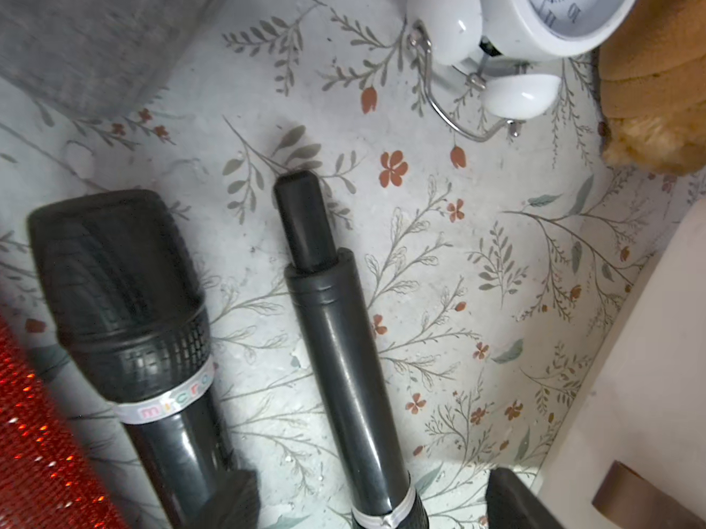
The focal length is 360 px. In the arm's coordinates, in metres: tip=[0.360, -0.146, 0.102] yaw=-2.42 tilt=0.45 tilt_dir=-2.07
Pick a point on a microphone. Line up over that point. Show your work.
Microphone: pixel (349, 377)
Spot straight below the gripper: (311, 353)
Error right in the picture ≈ 0.015 m
Error up in the picture ≈ -0.012 m
Picture right, in the arm's axes = (cos(yaw), sin(yaw)) = (cos(-2.42), sin(-2.42)) = (-0.751, -0.661)
Picture up, in the arm's axes = (-sin(yaw), cos(yaw)) = (0.661, -0.751)
Move = error right × picture right + error up × picture up = 0.015 × (-0.751, -0.661) + (-0.012) × (0.661, -0.751) = (-0.019, -0.001) m
Goal = tip + move = (0.360, -0.146) + (-0.019, -0.001) = (0.341, -0.147) m
Length of the move = √((-0.019)² + (-0.001)²) = 0.019 m
Lined up already (within 0.02 m)? 0.019 < 0.02, so yes
